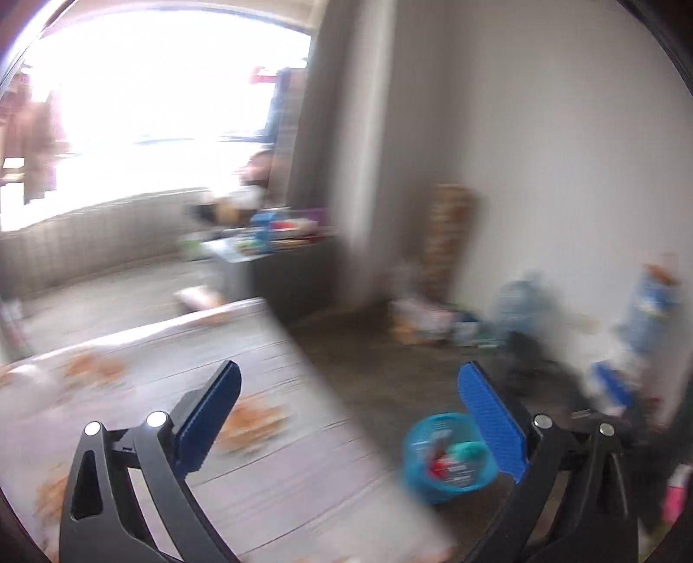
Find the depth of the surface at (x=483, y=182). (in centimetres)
About 132.7 cm.
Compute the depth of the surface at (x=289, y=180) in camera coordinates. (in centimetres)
Depth: 134.5 cm.
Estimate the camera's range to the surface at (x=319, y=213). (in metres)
Its depth is about 1.280 m.
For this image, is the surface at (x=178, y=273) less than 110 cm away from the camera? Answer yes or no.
no
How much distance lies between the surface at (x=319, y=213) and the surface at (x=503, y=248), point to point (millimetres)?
1045 mm or so.
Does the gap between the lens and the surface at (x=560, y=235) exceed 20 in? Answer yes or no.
yes
